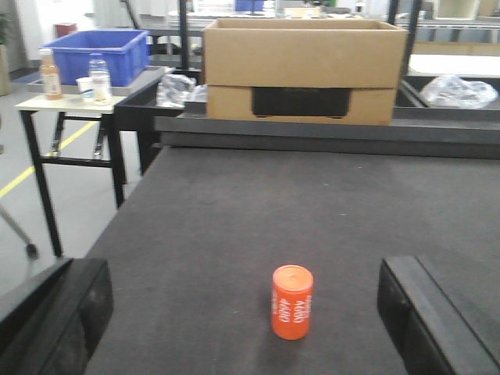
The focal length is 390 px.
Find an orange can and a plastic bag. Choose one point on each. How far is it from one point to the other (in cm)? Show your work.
Orange can: at (292, 280), depth: about 45.4 cm
Plastic bag: at (174, 86), depth: about 146.2 cm
Offset across the image: about 54.8 cm
Depth offset = 146.2 - 45.4 = 100.8 cm
Distance = sqrt(offset across the image^2 + depth offset^2) = sqrt(54.8^2 + 100.8^2) = 114.7 cm
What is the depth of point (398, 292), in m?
0.097
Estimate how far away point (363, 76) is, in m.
0.906
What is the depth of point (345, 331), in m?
0.486
